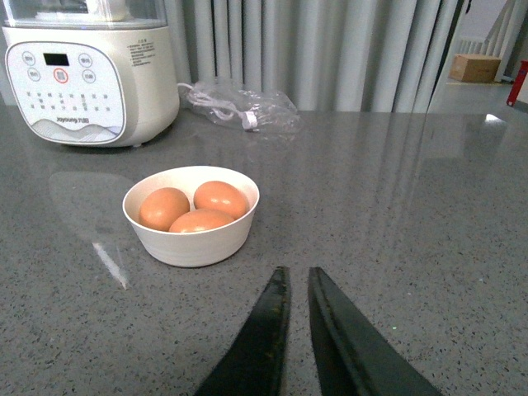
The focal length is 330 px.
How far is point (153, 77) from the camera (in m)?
0.47
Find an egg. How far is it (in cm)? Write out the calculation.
Location: (219, 195)
Edges: (196, 191), (246, 205)
Span in the image = sqrt((246 - 196)^2 + (205 - 191)^2) = 52 px
Real span ≈ 5.2 cm
Distance = focal length * real span / span in the image = 330 * 5.2 / 52 = 33.0 cm
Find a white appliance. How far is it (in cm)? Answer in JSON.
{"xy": [91, 62], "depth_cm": 40.7}
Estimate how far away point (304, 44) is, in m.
0.67
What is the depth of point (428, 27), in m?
0.63
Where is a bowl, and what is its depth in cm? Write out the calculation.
Location: (204, 247)
Edges: (125, 216), (252, 216)
Span in the image = 252 - 125 = 127 px
Real span ≈ 10.5 cm
Distance = focal length * real span / span in the image = 330 * 10.5 / 127 = 27.3 cm
